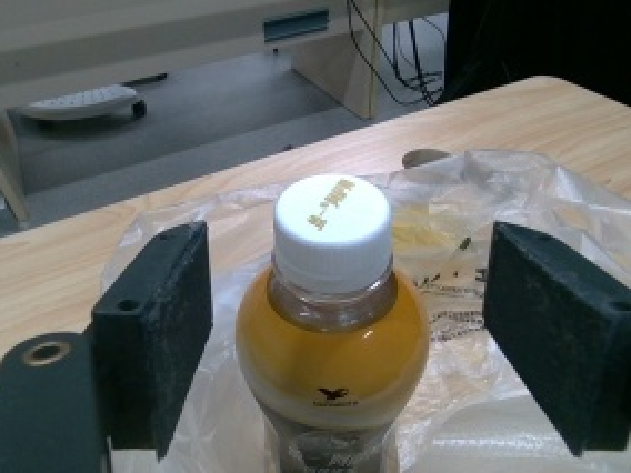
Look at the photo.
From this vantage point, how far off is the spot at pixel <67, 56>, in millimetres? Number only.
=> 1172
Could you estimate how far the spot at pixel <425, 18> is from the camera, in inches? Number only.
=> 67.5
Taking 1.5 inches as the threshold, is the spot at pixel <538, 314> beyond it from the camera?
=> Yes
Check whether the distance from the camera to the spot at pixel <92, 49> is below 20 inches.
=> No
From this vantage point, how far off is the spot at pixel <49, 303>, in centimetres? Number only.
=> 31.6
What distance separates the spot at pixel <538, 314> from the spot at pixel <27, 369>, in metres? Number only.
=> 0.081
